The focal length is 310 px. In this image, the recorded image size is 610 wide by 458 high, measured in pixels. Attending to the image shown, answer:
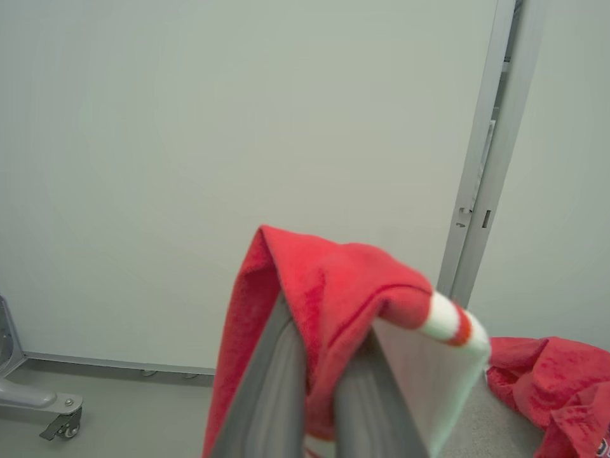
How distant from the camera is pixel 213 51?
1.664 ft

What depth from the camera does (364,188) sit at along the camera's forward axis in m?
0.585

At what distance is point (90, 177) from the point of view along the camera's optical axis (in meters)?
0.589

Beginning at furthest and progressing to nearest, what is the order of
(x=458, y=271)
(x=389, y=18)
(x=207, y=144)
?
(x=458, y=271)
(x=207, y=144)
(x=389, y=18)

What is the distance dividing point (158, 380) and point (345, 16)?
35.03 inches

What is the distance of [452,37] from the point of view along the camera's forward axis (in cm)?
49.5

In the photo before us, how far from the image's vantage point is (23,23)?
49.2 centimetres

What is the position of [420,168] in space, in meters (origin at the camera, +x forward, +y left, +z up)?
(0.570, -0.214, 0.111)

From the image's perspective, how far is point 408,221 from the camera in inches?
23.71

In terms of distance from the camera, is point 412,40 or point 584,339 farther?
point 584,339

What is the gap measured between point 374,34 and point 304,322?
0.552m

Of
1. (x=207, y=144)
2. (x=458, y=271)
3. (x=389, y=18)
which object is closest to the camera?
(x=389, y=18)

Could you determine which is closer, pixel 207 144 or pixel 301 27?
pixel 301 27

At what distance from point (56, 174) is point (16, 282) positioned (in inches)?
11.21

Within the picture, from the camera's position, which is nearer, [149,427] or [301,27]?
[301,27]

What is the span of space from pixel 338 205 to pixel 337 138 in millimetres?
125

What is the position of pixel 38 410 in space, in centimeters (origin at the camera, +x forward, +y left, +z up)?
(61.0, 53.9, -36.7)

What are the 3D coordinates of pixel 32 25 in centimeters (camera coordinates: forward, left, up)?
(49.3, 45.1, 33.8)

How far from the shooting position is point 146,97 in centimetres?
53.5

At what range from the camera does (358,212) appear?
0.600 m

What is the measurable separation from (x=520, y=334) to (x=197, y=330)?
2.343 feet

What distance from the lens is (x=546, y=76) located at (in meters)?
0.509

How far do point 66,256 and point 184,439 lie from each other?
45.5 cm
